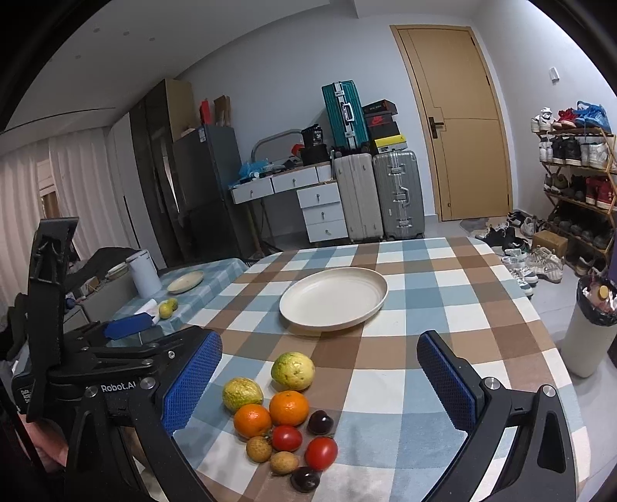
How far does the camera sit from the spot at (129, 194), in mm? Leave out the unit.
2374
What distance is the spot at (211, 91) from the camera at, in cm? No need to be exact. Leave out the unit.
205
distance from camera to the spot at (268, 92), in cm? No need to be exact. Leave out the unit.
198
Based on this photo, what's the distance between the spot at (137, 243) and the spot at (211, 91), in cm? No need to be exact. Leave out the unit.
232
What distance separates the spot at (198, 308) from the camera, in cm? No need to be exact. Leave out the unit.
83
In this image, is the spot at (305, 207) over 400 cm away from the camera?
Nope
